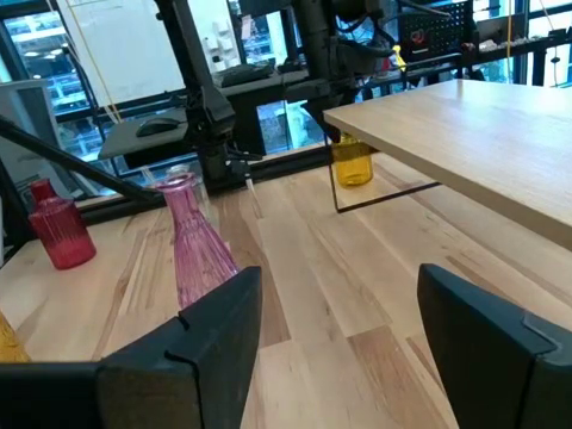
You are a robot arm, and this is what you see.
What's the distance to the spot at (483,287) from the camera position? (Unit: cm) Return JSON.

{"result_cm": 34.8}

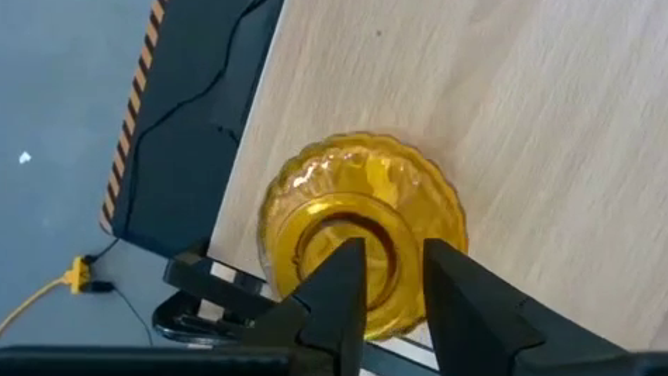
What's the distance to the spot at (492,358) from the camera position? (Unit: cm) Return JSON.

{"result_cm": 6.5}

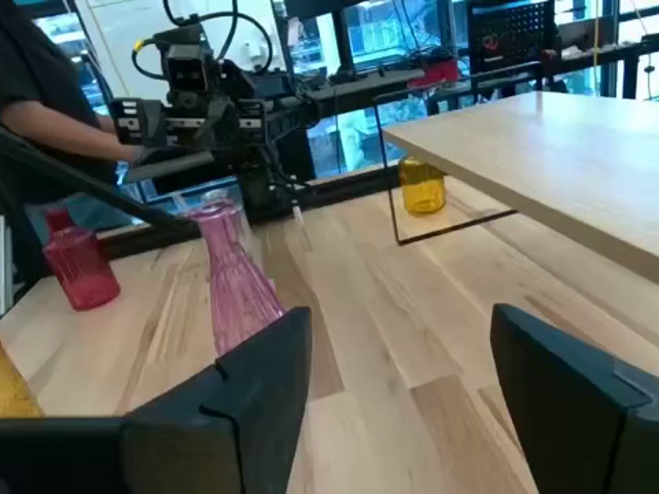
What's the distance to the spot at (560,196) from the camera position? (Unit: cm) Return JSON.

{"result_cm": 22.1}

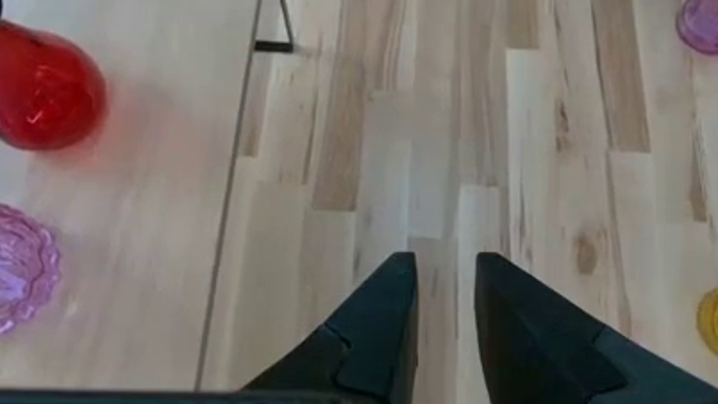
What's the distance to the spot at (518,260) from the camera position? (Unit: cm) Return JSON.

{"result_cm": 48.3}

